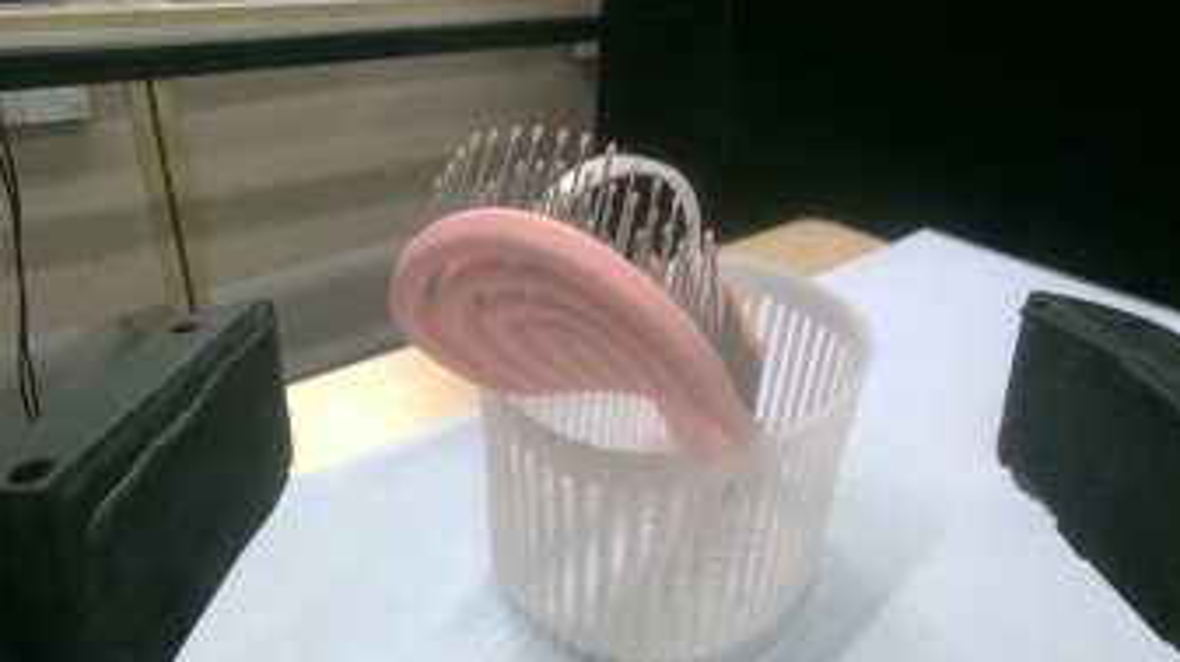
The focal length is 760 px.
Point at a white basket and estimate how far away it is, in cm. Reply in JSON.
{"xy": [653, 541], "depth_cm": 20.8}
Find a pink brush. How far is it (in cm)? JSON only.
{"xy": [554, 302], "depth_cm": 14.1}
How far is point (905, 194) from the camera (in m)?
1.180
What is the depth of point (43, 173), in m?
1.134
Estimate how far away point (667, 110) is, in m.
1.452
